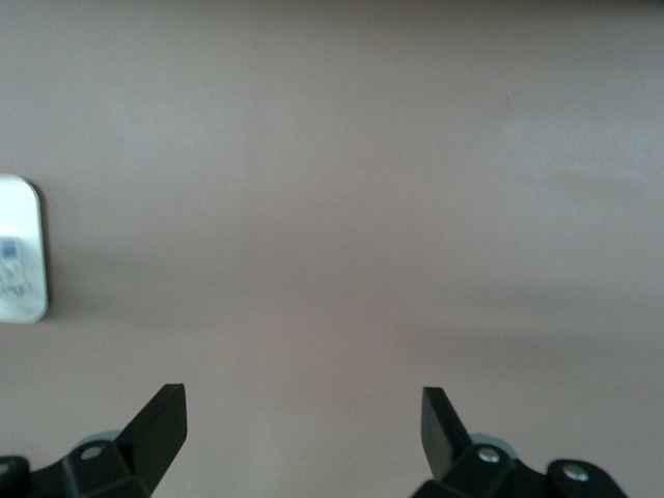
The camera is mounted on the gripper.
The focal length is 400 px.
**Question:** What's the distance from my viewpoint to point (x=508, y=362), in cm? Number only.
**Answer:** 59.0

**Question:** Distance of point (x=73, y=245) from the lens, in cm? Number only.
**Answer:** 60.5

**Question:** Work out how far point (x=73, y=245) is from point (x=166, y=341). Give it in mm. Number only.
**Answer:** 203

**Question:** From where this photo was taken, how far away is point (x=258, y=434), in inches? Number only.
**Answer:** 25.0

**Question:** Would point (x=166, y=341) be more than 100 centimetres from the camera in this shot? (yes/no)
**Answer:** no

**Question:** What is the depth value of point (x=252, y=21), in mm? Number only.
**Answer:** 540

